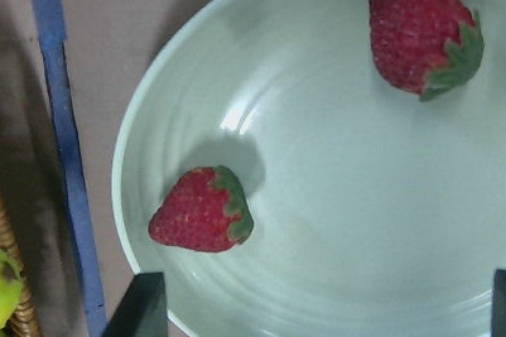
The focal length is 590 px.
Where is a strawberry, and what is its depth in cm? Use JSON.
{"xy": [425, 35], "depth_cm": 16.5}
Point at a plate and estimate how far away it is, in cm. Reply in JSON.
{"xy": [390, 200], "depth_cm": 22.6}
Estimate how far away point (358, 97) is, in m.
0.20
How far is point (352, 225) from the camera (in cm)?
23.3
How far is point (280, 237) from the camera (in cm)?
23.6
